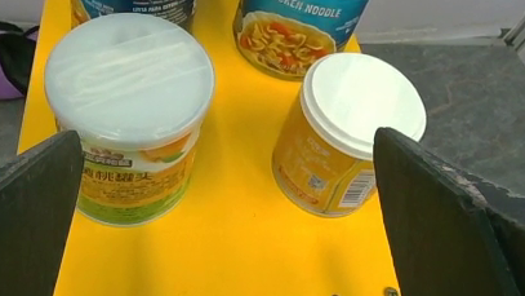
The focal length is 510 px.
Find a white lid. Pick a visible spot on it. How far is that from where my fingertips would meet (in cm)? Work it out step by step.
Where the fingertips would meet: pixel (225, 139), depth ≈ 14.9 cm
White lid: pixel (129, 78), depth ≈ 22.2 cm
Forward = object depth - fingertip depth = 22.2 - 14.9 = 7.3 cm
Right of the fingertips ≈ -4.3 cm
Down from the fingertips ≈ -1.7 cm
Distance = √(forward² + right² + down²) = √(7.3² + (-4.3)² + (-1.7)²) = 8.6 cm
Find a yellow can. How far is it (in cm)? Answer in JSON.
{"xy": [352, 95], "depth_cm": 25.8}
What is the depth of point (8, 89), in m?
0.685
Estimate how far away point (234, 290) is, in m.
0.255
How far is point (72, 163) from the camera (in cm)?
14.0
